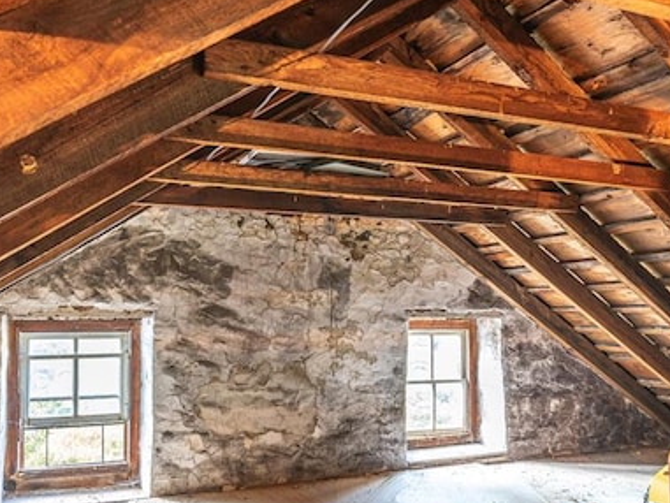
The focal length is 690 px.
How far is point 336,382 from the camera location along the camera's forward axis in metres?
5.05

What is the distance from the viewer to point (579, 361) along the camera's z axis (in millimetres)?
5748

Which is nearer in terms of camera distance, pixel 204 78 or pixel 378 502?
pixel 204 78

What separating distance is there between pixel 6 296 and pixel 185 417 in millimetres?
1347

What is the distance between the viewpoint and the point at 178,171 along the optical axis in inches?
119

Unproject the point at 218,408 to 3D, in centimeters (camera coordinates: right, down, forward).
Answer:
(-78, 106, 476)

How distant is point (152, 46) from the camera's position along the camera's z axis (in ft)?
3.24

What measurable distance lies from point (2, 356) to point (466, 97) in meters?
3.41

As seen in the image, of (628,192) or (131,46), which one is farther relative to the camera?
(628,192)

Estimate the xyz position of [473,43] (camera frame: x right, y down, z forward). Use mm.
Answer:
(659, -985, 3192)

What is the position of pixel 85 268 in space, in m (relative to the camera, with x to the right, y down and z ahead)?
(-1.57, 0.10, 4.48)

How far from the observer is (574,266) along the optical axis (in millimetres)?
4619

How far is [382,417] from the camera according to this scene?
16.9ft

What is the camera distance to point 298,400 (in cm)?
495

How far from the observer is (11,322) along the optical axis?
447cm

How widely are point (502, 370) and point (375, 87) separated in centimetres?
393

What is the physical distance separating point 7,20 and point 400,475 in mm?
4650

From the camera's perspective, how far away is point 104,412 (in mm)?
4714

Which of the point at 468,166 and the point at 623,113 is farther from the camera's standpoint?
the point at 468,166

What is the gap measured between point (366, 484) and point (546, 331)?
1.95 metres

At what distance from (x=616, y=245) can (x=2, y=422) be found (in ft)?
12.8

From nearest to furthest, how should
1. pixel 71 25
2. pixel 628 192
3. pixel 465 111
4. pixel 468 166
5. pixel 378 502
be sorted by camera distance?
1. pixel 71 25
2. pixel 465 111
3. pixel 468 166
4. pixel 628 192
5. pixel 378 502

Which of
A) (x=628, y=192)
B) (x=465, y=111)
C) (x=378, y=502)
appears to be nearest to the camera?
(x=465, y=111)
